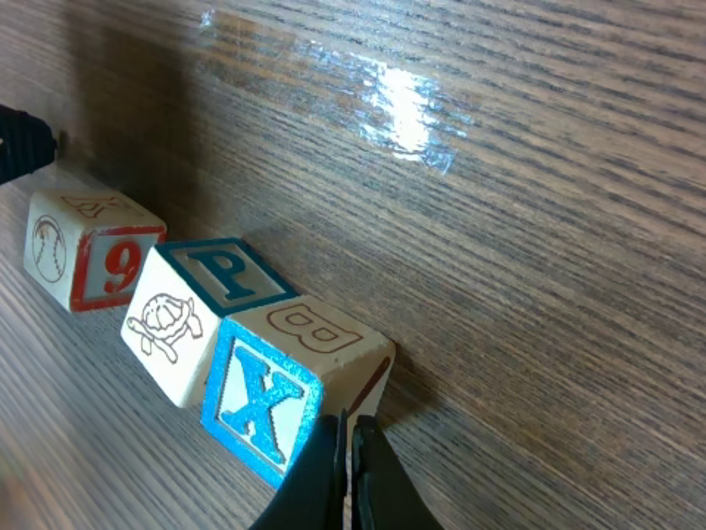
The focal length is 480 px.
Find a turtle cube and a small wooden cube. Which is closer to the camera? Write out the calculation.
Turtle cube: pixel (208, 278), depth ≈ 11.5 cm
Small wooden cube: pixel (93, 230), depth ≈ 13.6 cm
Depths: 11.5 < 13.6
Answer: turtle cube
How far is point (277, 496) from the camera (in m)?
0.06
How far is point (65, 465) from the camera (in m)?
0.22
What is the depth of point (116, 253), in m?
0.14
